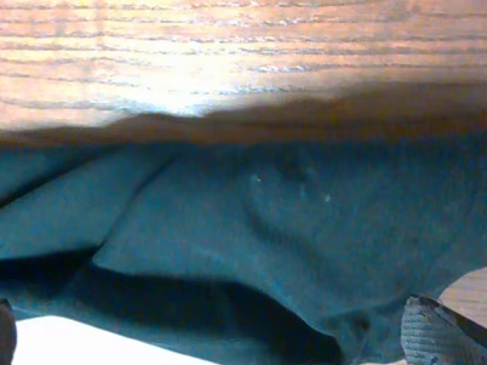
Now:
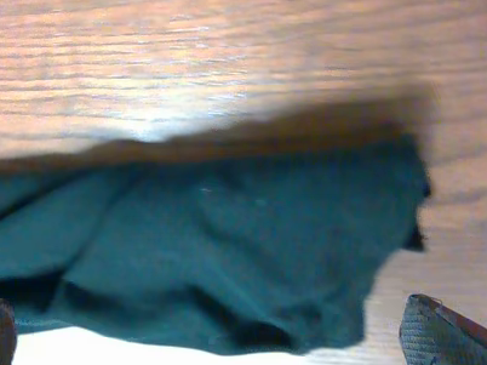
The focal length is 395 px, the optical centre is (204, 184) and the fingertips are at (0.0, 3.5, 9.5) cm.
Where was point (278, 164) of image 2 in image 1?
[351, 154]
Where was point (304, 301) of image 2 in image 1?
[356, 312]
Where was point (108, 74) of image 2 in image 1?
[139, 34]
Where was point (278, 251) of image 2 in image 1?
[338, 257]
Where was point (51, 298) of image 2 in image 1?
[65, 293]
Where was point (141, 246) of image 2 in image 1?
[173, 242]
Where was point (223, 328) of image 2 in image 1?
[259, 336]
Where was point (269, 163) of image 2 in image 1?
[339, 151]
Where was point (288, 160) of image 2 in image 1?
[364, 150]
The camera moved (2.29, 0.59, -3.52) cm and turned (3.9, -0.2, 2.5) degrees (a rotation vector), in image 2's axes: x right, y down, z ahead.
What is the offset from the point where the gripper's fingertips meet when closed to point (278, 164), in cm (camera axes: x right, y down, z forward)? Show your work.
Same point in image 1: (351, 154)
Lens distortion: small
Corrected for the turn = (351, 154) rotated by (-3.9, 0.2, -2.5) degrees = (351, 175)
Shift in x = 351 - 278 = 73 px
Pixels from centre = 351 - 204 = 147 px
Depth = (focal length × move right - pixels from centre × move ahead) / shift = (395 × 2.29 - 147 × (-3.52)) / 73 = (904.55 - (-517.44)) / 73 = 1421.99 / 73 = 19.5 cm
Right of the camera = (x - centre x) × depth / focal length = (278 - 204) × 19.5 / 395 = 3.7 cm
Down from the camera = (y - centre y) × depth / focal length = (164 - 184) × 19.5 / 395 = -1.0 cm
From the fingertips = (right, down, depth) - fingertips = (3.7, -1.0, 19.5) - (0.0, 3.5, 9.5) = (3.7, -4.5, 10.0) cm
Would closing now pinch that exact spot? no
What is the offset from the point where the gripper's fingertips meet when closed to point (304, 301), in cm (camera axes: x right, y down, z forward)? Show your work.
Same point in image 1: (356, 312)
Lens distortion: small
Corrected for the turn = (356, 312) rotated by (-3.9, 0.2, -2.5) degrees = (367, 336)
Shift in x = 367 - 304 = 63 px
Pixels from centre = 367 - 204 = 163 px
Depth = (focal length × move right - pixels from centre × move ahead) / shift = (395 × 2.29 - 163 × (-3.52)) / 63 = (904.55 - (-573.76)) / 63 = 1478.31 / 63 = 23.5 cm
Right of the camera = (x - centre x) × depth / focal length = (304 - 204) × 23.5 / 395 = 5.9 cm
Down from the camera = (y - centre y) × depth / focal length = (301 - 184) × 23.5 / 395 = 7.0 cm
From the fingertips = (right, down, depth) - fingertips = (5.9, 7.0, 23.5) - (0.0, 3.5, 9.5) = (5.9, 3.5, 14.0) cm
Would closing now pinch that exact spot? no
